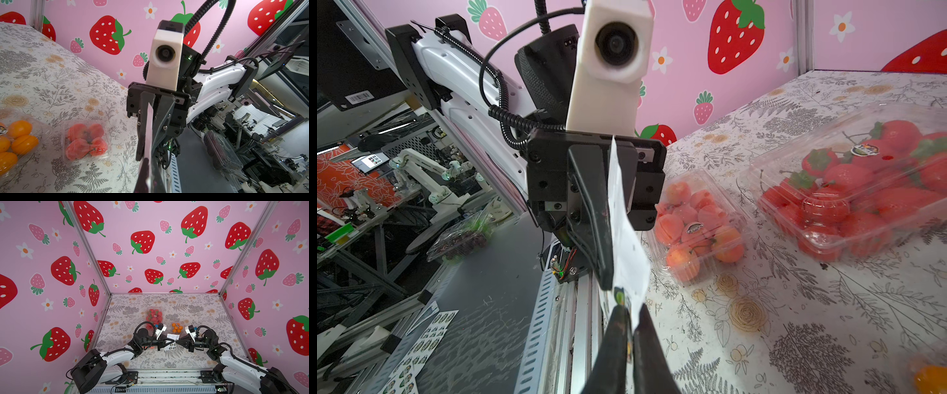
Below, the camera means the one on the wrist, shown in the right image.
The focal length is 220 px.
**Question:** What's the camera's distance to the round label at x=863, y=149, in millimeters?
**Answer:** 247

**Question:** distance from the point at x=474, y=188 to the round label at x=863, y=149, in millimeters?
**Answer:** 1492

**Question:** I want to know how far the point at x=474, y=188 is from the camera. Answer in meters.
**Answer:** 1.230

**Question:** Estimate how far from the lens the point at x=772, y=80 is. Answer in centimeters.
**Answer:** 72.2

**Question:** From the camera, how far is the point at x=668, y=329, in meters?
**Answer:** 0.279

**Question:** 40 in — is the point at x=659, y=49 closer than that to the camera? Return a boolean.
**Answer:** True

